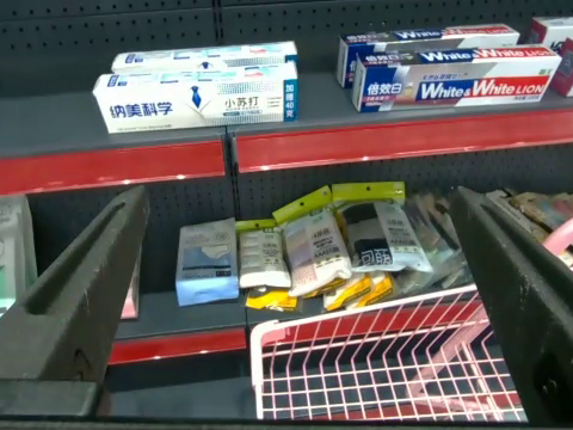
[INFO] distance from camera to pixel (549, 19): 55.3 centimetres
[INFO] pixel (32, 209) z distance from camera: 81.6 centimetres
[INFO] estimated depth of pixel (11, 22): 58.2 centimetres
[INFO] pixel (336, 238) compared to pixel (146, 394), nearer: pixel (336, 238)
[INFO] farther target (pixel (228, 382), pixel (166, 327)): pixel (228, 382)
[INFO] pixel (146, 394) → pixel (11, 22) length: 86.8 centimetres
